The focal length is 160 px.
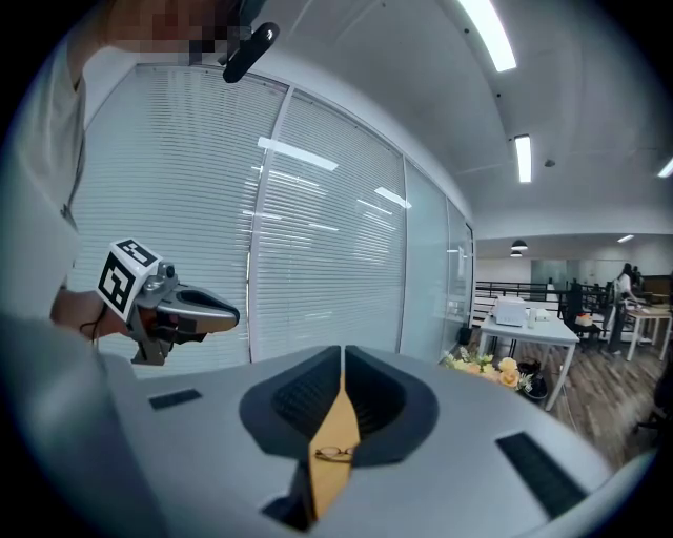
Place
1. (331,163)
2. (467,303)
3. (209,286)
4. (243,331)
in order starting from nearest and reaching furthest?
(209,286) < (243,331) < (331,163) < (467,303)

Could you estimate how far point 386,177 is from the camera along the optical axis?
114.6 centimetres

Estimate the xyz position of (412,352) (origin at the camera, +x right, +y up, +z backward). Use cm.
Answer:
(70.6, -85.6, -141.2)

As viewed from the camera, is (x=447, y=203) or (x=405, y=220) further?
(x=447, y=203)

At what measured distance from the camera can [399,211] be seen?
123.3 cm

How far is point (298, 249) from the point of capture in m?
0.746

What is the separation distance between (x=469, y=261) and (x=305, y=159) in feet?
11.976

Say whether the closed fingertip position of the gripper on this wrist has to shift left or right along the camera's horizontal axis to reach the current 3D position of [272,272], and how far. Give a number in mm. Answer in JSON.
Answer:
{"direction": "left", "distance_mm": 306}

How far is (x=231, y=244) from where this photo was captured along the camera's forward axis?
0.577m

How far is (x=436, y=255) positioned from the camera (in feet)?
5.486

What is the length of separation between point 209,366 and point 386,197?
1.480 metres

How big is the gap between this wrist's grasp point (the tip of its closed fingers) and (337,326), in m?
0.827

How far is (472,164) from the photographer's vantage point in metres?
2.419

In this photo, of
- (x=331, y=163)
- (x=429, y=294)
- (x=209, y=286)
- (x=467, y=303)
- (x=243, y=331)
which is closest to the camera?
(x=209, y=286)

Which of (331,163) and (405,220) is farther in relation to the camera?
(405,220)

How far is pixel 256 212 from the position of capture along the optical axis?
62.6 cm

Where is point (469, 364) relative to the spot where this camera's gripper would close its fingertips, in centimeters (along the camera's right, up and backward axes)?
(32.4, -18.8, -19.0)

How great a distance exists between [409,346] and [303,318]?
3.743ft

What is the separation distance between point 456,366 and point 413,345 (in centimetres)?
130.1

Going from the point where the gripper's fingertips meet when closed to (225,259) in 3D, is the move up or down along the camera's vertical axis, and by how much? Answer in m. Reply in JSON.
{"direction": "up", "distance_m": 0.089}

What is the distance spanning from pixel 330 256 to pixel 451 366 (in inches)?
27.87

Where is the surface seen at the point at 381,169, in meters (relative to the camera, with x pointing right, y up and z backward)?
(0.302, 0.773, -1.112)

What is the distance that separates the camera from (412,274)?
133.6cm

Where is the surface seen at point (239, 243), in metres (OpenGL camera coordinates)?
(-0.435, 0.104, -0.594)

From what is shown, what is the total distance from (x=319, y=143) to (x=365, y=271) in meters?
0.845

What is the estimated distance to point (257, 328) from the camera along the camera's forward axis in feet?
2.062
